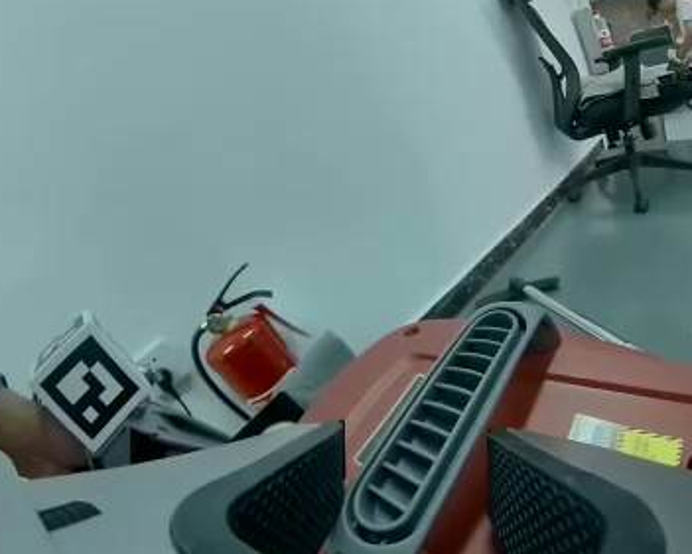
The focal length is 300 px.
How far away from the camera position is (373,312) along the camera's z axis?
0.764 metres

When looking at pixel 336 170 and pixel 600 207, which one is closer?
pixel 336 170

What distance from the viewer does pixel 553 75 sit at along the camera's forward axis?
969 mm

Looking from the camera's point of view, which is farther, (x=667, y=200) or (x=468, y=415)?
(x=667, y=200)

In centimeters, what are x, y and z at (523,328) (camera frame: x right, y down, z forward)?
(7.6, 2.3, 11.2)

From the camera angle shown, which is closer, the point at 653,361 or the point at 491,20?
the point at 653,361

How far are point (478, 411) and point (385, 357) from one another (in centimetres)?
9.7

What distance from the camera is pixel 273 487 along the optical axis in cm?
7.3

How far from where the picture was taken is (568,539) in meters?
0.045

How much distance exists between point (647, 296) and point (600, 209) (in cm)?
66.0

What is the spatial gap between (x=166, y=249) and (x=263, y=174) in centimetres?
23.9

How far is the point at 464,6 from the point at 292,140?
913 millimetres

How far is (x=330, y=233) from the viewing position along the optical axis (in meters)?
0.692

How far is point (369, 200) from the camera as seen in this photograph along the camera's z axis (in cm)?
73.2

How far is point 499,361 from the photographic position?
103 mm

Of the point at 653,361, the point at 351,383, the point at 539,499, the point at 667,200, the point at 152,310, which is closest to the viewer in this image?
the point at 539,499

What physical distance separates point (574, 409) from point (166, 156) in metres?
0.677

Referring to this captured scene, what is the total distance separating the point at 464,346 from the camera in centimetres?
11.5

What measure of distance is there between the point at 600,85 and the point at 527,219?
2.067ft

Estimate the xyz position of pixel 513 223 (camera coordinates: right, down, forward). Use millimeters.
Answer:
(649, -216, 1031)

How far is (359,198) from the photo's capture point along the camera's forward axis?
28.32 inches

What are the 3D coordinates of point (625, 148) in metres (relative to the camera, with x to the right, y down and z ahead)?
(1.245, -0.617, 0.920)

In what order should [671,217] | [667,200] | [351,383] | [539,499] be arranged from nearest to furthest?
1. [539,499]
2. [351,383]
3. [671,217]
4. [667,200]
